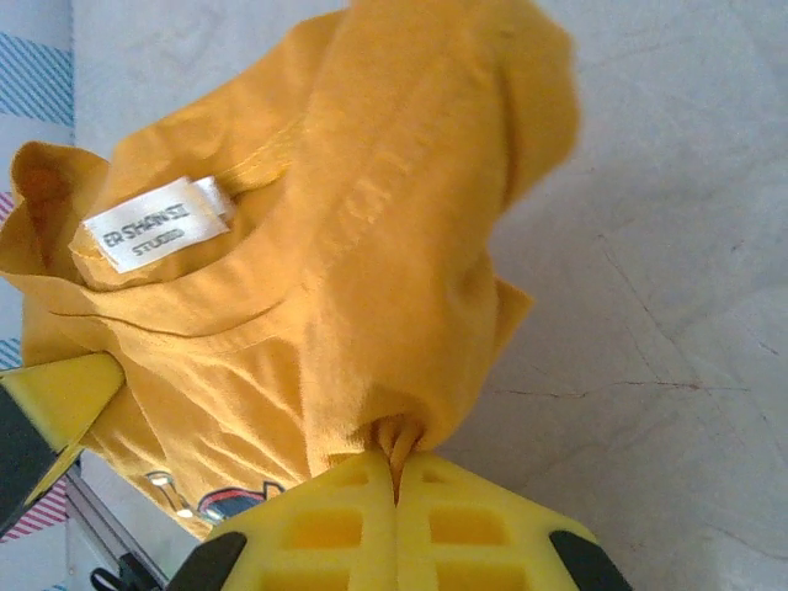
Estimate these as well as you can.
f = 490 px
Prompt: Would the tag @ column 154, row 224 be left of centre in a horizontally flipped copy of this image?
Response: No.

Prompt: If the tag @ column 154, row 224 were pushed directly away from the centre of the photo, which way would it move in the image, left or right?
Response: Left.

